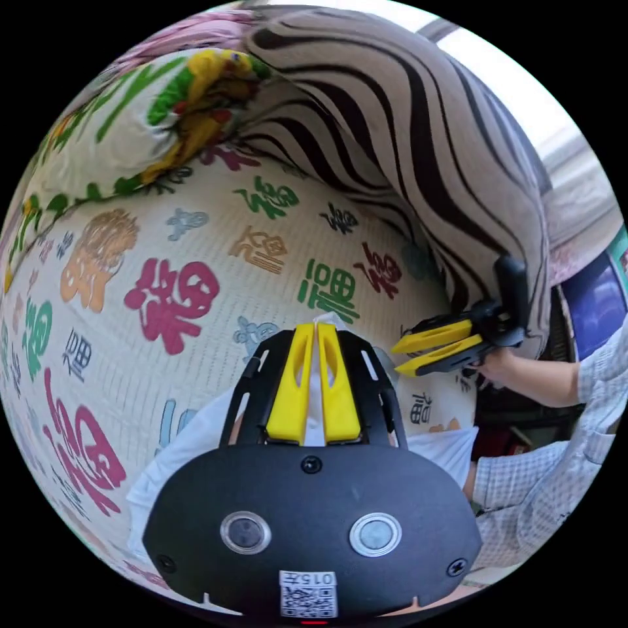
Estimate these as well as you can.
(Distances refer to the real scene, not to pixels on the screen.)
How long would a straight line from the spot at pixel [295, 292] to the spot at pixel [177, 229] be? 23.6 cm.
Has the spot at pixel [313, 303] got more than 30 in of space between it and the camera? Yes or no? No.
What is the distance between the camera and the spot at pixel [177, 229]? 23.5 cm.
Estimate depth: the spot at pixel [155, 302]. 20.2 cm.
